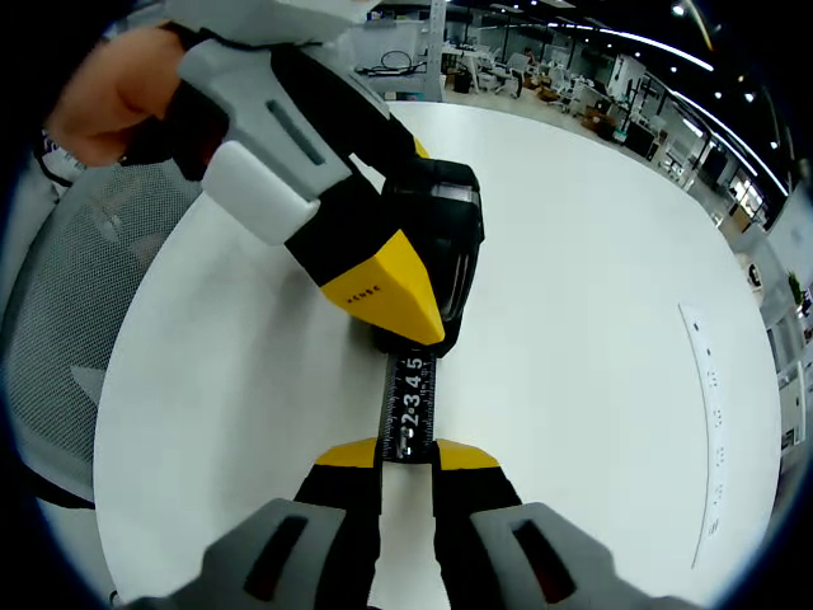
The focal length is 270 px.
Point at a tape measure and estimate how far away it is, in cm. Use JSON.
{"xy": [408, 413], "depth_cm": 11.4}
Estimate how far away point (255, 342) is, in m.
0.149
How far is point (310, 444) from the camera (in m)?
0.122
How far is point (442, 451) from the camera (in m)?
0.091
